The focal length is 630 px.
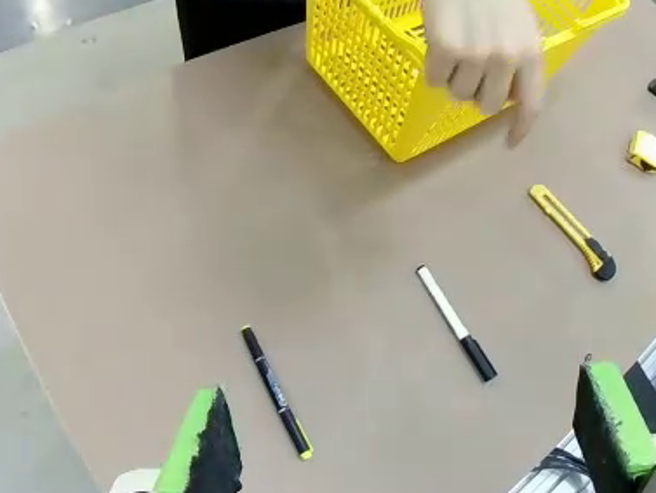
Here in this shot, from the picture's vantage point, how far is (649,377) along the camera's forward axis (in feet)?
2.661

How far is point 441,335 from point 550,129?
0.353 metres

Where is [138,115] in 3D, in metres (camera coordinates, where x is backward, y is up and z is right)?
(-0.674, 0.143, -0.214)

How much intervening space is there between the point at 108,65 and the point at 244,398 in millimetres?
1555

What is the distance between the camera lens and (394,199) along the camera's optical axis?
2.272 feet

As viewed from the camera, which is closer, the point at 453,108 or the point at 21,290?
the point at 21,290

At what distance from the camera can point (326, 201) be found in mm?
673

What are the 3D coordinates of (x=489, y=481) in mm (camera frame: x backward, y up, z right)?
(-561, -227, 151)

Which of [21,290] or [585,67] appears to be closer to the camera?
[21,290]

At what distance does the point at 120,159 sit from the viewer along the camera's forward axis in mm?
644

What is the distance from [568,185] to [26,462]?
1207 millimetres

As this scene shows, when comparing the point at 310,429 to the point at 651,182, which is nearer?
the point at 310,429

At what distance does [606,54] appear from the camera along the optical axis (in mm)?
917

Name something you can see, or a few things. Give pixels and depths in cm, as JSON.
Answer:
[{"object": "white marker", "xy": [455, 326], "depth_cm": 62.7}, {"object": "tape measure", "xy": [649, 148], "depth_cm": 79.5}, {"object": "slim black pen", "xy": [275, 392], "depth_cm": 55.8}, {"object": "yellow utility knife", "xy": [575, 234], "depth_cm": 71.2}, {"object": "yellow basket", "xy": [369, 54], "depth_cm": 61.6}]

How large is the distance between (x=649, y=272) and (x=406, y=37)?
438 millimetres

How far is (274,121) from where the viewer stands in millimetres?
709

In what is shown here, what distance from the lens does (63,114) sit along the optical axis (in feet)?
2.154

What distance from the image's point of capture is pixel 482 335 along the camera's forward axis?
0.635 meters
